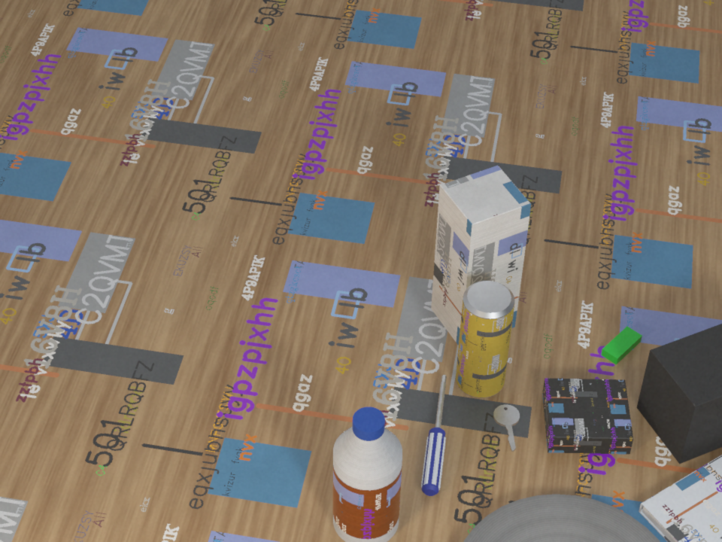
What's the range from the camera to the box at (587, 416)? (Unit: feet) A rough figure will do. Tell me briefly.
Answer: 5 feet.
i need the depth for the key at (507, 421)
(Unit: feet) A rough figure will do. Tell me briefly.
Answer: 5 feet.
In this picture, how far from the camera is the can at (484, 339)? (Unit: feet) A rough figure will do. Tell me briefly.
Answer: Depth: 5 feet.
Report the depth value at the screwdriver at (435, 450). (Unit: feet) A rough figure will do. Tell me briefly.
Answer: It's 5 feet away.
